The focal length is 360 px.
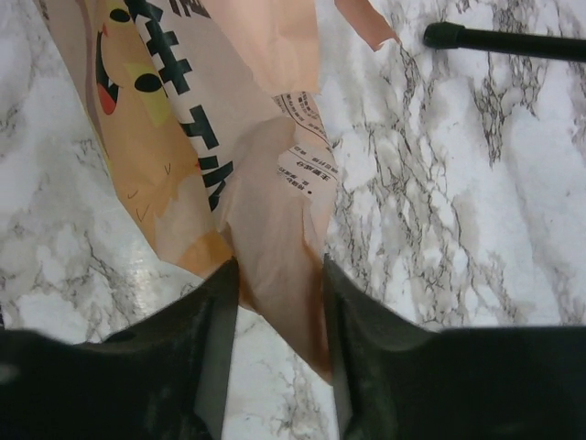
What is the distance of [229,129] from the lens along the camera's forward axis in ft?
0.328

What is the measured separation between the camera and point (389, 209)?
284mm

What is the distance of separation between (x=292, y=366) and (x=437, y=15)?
11.61 inches

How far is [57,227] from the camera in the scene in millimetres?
243

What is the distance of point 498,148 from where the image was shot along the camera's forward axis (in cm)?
29.5

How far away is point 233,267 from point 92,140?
0.171 metres

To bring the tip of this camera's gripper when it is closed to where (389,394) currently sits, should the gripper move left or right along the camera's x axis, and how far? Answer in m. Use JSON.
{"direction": "right", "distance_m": 0.020}

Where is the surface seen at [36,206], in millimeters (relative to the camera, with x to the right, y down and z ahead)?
(-174, -10, 239)

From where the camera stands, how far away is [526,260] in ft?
1.026

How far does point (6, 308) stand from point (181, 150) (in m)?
0.195

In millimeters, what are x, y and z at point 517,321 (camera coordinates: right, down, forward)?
(199, 89, 318)

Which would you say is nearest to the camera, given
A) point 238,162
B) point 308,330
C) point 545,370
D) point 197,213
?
point 545,370

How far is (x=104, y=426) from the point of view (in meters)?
0.050

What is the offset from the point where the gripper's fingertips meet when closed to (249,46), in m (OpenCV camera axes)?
(-0.013, -0.094, 0.002)

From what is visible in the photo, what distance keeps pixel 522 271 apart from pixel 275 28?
291 millimetres

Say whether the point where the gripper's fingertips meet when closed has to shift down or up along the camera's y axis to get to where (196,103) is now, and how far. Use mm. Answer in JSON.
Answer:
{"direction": "up", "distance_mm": 50}

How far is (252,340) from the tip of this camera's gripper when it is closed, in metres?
0.148

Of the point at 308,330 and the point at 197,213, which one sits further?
the point at 197,213

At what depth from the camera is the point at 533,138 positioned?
0.985 feet

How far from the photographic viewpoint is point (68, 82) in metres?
0.234

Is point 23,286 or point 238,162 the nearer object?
point 238,162

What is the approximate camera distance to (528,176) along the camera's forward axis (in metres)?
0.303

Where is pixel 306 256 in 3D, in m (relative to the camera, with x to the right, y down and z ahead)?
(0.004, 0.012, 0.128)

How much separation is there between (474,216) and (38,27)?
343mm

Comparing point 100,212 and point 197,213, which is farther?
point 100,212

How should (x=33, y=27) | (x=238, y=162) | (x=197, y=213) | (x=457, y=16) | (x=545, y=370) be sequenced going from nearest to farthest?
(x=545, y=370)
(x=238, y=162)
(x=197, y=213)
(x=33, y=27)
(x=457, y=16)

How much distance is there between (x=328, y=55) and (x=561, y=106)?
20.7cm
